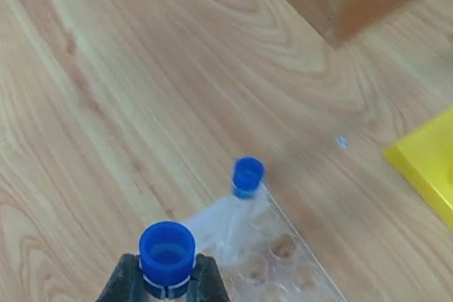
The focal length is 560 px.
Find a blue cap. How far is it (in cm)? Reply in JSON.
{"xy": [167, 245], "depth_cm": 12.7}
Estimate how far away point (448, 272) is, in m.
0.284
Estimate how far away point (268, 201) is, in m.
0.317
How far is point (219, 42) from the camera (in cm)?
36.7
